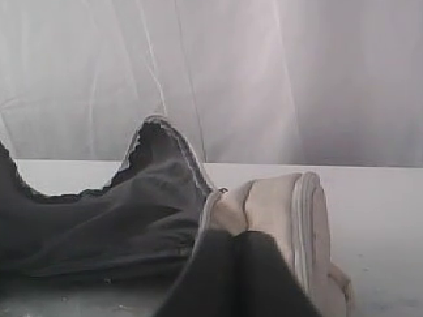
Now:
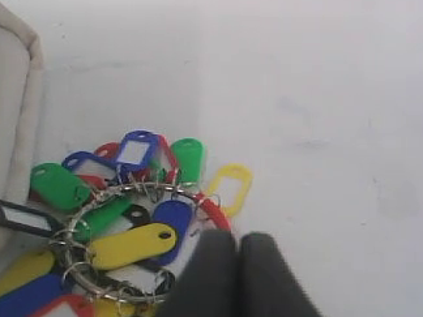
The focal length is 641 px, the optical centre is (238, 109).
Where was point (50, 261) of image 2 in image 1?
out of view
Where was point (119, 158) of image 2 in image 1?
out of view
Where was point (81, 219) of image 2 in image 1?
out of view
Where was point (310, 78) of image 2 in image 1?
out of view
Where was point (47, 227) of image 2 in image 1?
out of view
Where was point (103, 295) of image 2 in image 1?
out of view
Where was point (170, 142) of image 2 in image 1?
out of view
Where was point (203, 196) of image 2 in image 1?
out of view
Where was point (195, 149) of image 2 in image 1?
out of view
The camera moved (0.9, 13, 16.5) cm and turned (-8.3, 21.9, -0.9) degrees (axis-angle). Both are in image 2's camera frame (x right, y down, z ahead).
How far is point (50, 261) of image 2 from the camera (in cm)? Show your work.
In image 1: out of view, so can't triangulate
Estimated depth ≈ 32.9 cm
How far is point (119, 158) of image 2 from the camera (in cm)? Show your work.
In image 1: out of view, so can't triangulate
Estimated depth ≈ 38.7 cm
